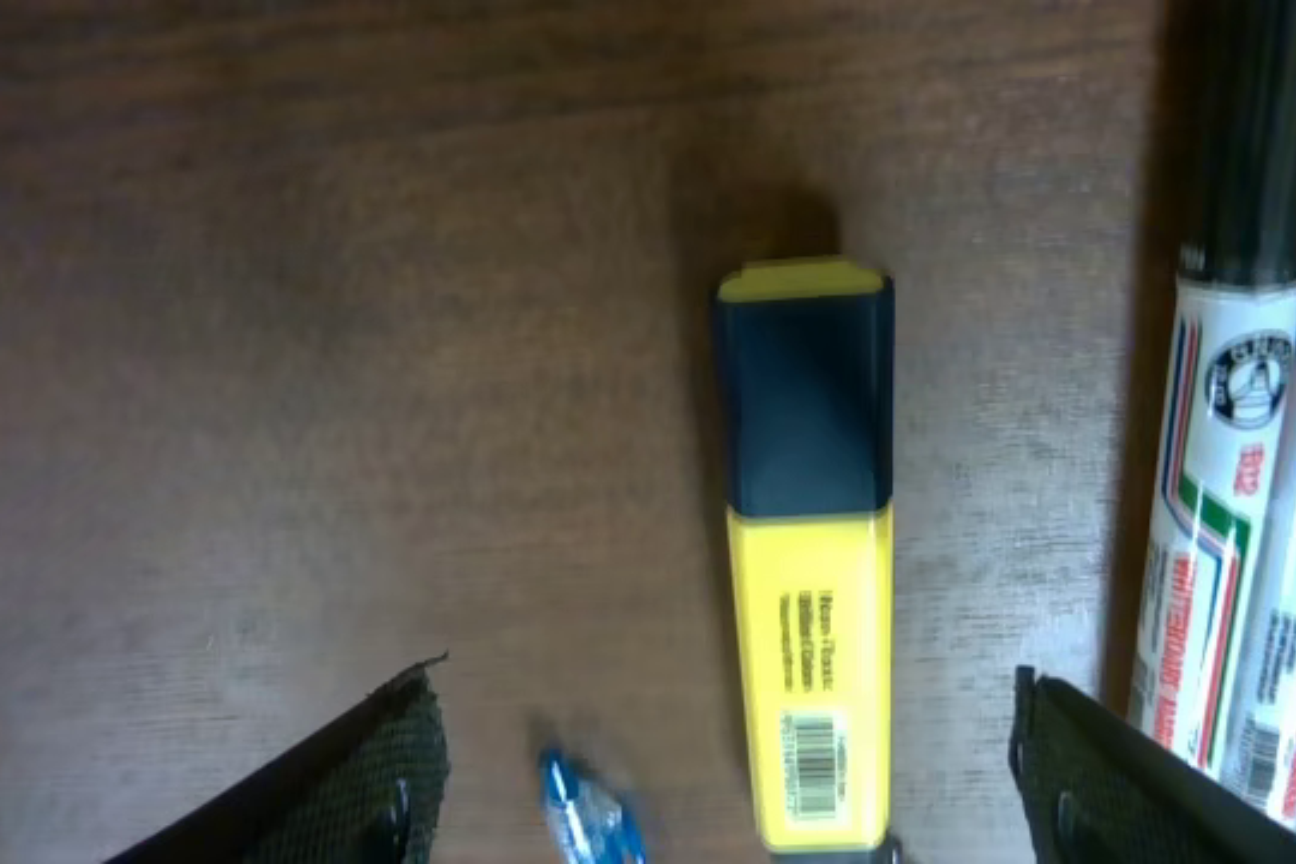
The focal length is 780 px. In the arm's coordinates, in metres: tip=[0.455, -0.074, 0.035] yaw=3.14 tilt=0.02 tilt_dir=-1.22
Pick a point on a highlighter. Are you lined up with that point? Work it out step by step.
Highlighter: pixel (807, 577)
Going straight down, the gripper lands at: (735, 584)
Error right in the picture ≈ 0.011 m
Error up in the picture ≈ 0.002 m
Picture right, in the arm's axes = (cos(yaw), sin(yaw)) = (cos(3.14), sin(3.14)) = (-1.000, 0.002)
Picture up, in the arm's axes = (-sin(yaw), cos(yaw)) = (-0.002, -1.000)
Move = error right * picture right + error up * picture up = 0.011 * (-1.000, 0.002) + 0.002 * (-0.002, -1.000) = (-0.011, -0.002) m
Target = tip + move = (0.455, -0.074) + (-0.011, -0.002) = (0.444, -0.076) m
Distance to move = sqrt((-0.011)^2 + (-0.002)^2) = 0.011 m
Lined up (within 0.02 m)? 0.011 < 0.02, so yes
